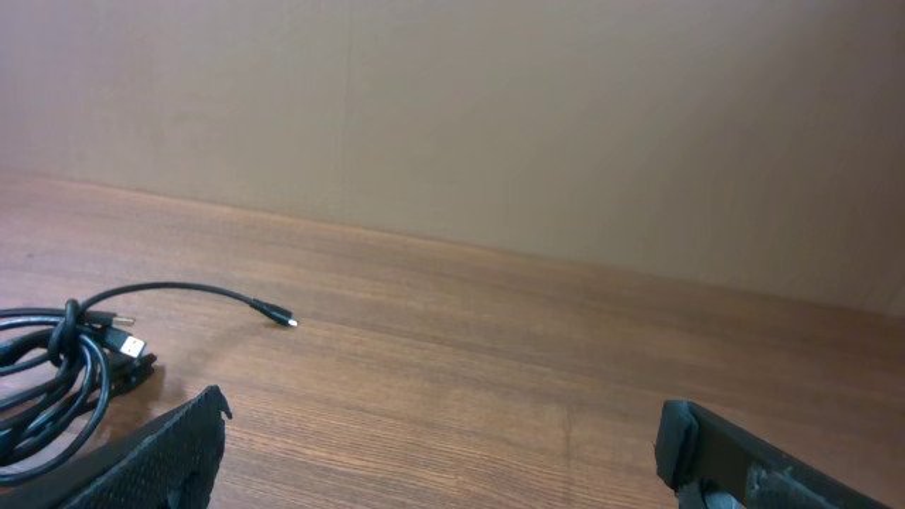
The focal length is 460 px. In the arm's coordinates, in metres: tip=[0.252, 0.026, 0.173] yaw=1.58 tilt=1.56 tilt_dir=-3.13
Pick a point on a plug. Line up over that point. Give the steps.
Plug: at (290, 321)
Going straight down, the gripper lands: below the image
Error right in the image: about -0.126 m
Error up in the image: about 0.285 m
Image right, in the arm's axes = (cos(yaw), sin(yaw)) = (cos(1.58), sin(1.58)) = (-0.009, 1.000)
Image up, in the arm's axes = (-sin(yaw), cos(yaw)) = (-1.000, -0.009)
Move = error right * image right + error up * image up = -0.126 * (-0.009, 1.000) + 0.285 * (-1.000, -0.009) = (-0.284, -0.129) m
Goal = tip + move = (0.252, 0.026) + (-0.284, -0.129) = (-0.032, -0.103) m
Distance to move = sqrt((-0.284)^2 + (-0.129)^2) = 0.312 m
Already lined up (within 0.02 m)? 0.312 >= 0.02, so no
